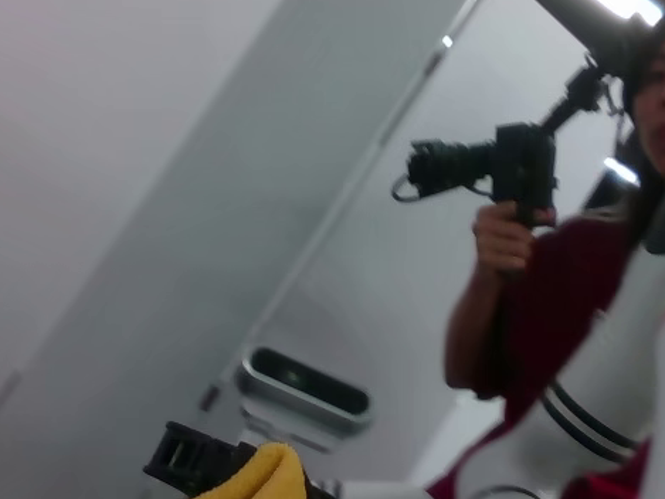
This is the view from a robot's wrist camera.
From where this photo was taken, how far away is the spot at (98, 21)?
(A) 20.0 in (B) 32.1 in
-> (B)
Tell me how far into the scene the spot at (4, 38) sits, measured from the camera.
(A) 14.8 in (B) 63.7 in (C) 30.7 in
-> (C)
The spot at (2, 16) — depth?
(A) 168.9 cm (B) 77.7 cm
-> (B)
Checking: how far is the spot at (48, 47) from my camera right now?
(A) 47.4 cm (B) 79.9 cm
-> (B)
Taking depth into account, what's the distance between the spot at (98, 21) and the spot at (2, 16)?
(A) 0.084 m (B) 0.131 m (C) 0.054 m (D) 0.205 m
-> (A)
